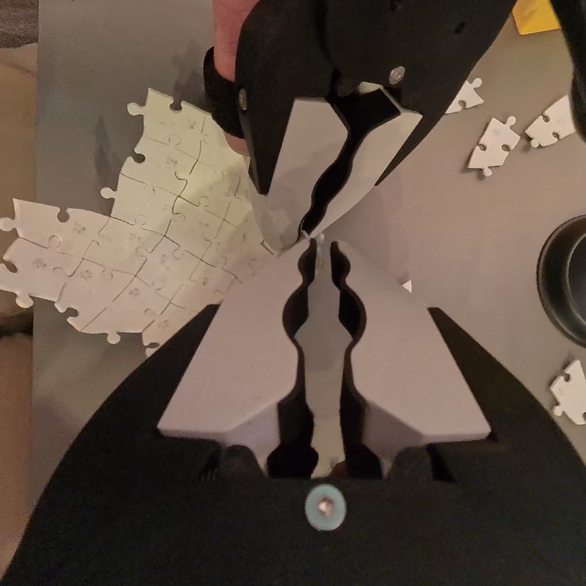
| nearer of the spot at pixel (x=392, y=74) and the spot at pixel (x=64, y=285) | the spot at pixel (x=392, y=74) |
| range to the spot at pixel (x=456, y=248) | 20.7 centimetres |
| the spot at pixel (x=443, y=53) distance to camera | 10.2 centimetres |
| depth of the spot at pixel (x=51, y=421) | 20.7 centimetres |
